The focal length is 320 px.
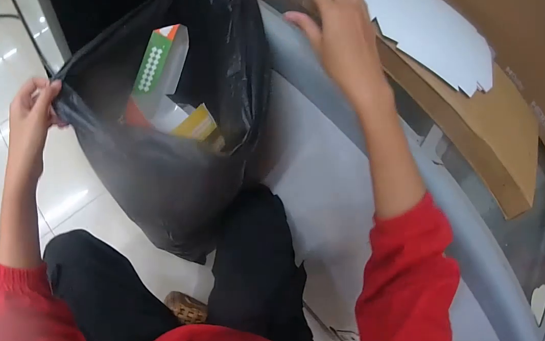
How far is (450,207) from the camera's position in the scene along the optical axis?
355 mm

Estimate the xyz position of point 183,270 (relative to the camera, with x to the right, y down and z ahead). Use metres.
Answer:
(-0.296, 0.348, 1.027)

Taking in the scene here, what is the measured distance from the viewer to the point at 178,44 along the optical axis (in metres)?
0.527

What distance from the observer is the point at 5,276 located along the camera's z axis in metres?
0.222

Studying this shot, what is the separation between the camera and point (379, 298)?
31.9 centimetres

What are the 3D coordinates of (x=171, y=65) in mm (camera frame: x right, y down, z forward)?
(-182, -198, 547)

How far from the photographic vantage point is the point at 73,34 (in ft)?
1.747

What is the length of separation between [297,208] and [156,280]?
0.581m

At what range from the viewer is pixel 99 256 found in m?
0.551

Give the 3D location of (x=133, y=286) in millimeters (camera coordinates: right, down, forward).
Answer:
(-264, 232, 548)

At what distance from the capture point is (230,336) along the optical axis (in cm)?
42.7

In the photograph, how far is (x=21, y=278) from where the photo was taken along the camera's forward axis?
0.775 feet

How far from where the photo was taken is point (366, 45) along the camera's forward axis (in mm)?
283
